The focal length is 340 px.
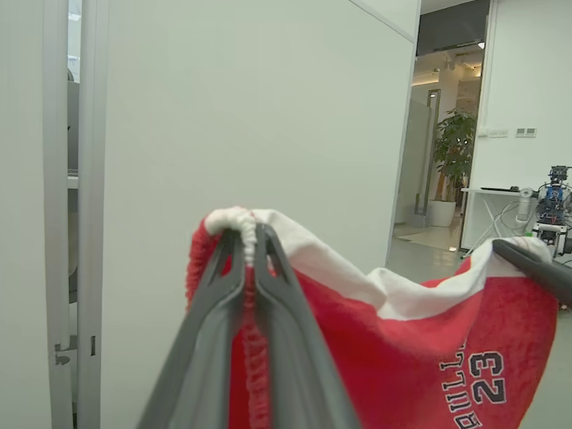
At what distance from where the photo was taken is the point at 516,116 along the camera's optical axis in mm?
3540

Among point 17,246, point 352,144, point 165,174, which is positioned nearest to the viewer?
point 17,246

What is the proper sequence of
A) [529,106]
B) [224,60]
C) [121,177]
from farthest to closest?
[529,106] → [224,60] → [121,177]

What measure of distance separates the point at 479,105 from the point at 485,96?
93 millimetres

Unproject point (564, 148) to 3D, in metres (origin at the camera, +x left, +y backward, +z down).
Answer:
(-2.464, -3.293, -0.590)

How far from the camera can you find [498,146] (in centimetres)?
364.2

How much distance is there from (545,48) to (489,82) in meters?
0.498

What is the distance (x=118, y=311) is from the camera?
21.96 inches

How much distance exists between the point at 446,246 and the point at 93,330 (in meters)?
4.107

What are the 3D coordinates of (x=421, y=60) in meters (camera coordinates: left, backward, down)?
(-1.643, -4.376, -1.880)

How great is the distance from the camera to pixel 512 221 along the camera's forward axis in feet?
11.253

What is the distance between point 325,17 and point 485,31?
3.651 m

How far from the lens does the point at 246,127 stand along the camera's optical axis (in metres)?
0.732

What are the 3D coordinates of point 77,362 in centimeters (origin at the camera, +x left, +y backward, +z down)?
(34.9, -52.0, 25.1)

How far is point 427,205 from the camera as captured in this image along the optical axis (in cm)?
447.7

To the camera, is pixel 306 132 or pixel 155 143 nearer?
pixel 155 143

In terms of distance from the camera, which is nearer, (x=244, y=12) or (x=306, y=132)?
(x=244, y=12)

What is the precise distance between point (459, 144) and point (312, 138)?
380.4cm

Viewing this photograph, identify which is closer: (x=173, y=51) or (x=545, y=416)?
(x=173, y=51)

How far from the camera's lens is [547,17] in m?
3.330

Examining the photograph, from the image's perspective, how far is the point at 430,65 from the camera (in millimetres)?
4318

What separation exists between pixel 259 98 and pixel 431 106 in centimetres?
419.5

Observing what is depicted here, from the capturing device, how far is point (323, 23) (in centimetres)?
87.2
